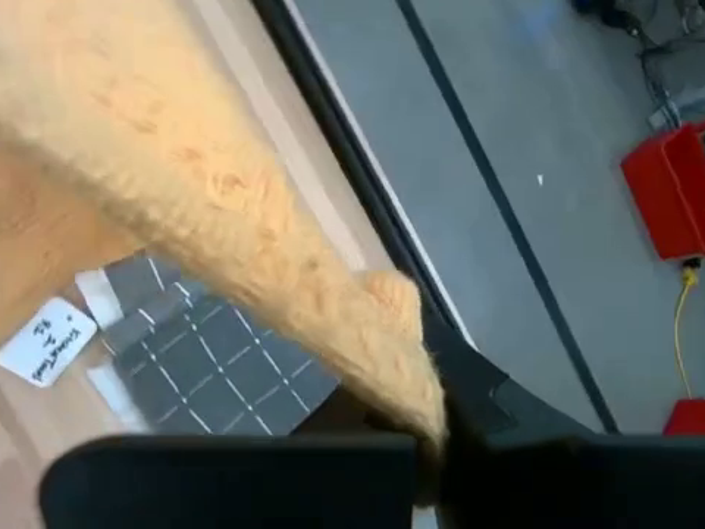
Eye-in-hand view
Give the depth of the point at (658,315) relative to the camera.
8.0 ft, roughly.

Checking: how far is the point at (134,366) from my camera right now?
1.0 ft.

How much farther into the scene does the point at (702,431) lie than the point at (348,46)?
Around 2.0 ft deeper.

Any idea how far the point at (702,431) is from the point at (348,46)?
Somewhere around 7.7 ft.

